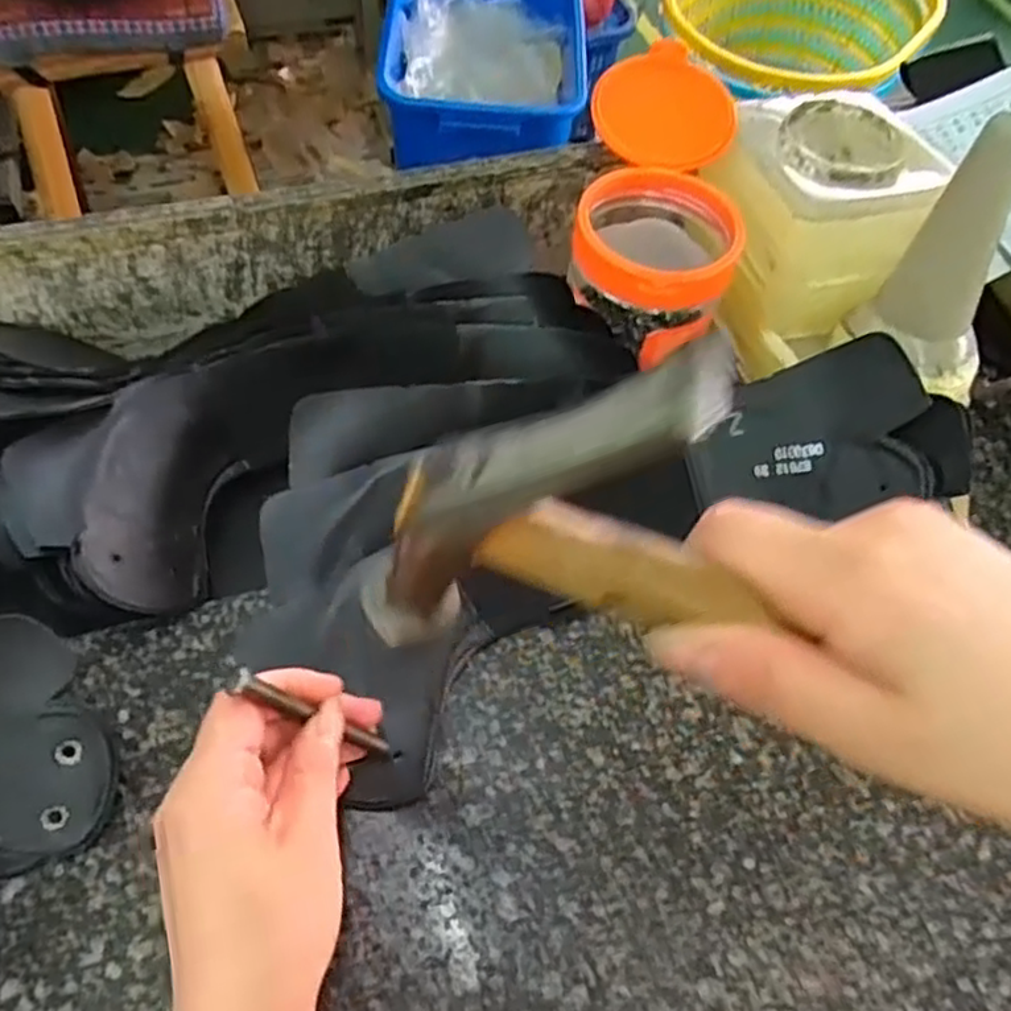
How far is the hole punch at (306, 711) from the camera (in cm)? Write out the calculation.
Opposite edges: (235, 680), (389, 746)
Real size ≈ 6.5 cm
Size in the image = √((389 − 235)² + (746 − 680)²) = 168 px
Focal length ≈ 840 px
Depth = focal length × real size / size in the image = 840 × 6.5 / 168 = 32.5 cm
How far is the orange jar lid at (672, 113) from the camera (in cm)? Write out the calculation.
Opposite edges: (589, 107), (735, 107)
Real size ≈ 7.9 cm
Size in the image = 735 − 589 = 146 px
Depth = focal length × real size / size in the image = 840 × 7.9 / 146 = 45.5 cm
